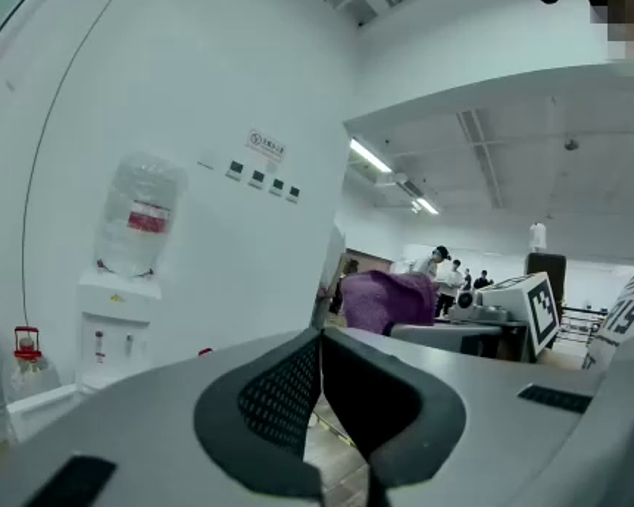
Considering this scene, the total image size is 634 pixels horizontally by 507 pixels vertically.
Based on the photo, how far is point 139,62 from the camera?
0.62 meters

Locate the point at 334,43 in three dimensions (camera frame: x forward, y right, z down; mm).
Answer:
(1329, 148, -1700)

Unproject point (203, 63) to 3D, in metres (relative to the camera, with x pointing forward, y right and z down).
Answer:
(0.819, -0.593, -0.959)

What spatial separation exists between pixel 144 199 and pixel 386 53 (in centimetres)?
192.4

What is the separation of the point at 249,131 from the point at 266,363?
4.160 feet

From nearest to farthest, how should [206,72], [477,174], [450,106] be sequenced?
[206,72] → [450,106] → [477,174]

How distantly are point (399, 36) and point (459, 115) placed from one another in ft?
5.74

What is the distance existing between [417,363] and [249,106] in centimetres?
134.9

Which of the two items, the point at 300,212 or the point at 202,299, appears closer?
the point at 202,299

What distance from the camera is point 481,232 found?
5068 mm

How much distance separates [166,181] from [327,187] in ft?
3.45

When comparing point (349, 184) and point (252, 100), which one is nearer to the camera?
point (252, 100)

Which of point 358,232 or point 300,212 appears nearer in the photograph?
point 300,212

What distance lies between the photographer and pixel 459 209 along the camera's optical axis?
17.415ft

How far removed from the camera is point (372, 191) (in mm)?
4683

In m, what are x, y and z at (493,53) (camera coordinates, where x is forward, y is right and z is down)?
(0.717, 0.981, -1.051)

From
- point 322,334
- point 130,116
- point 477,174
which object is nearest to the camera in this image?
point 322,334

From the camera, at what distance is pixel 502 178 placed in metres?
3.57

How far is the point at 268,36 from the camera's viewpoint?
0.99m

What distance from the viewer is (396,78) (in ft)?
3.93

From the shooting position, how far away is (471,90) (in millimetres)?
862

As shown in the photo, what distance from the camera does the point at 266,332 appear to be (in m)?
1.35

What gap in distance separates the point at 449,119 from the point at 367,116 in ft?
7.20
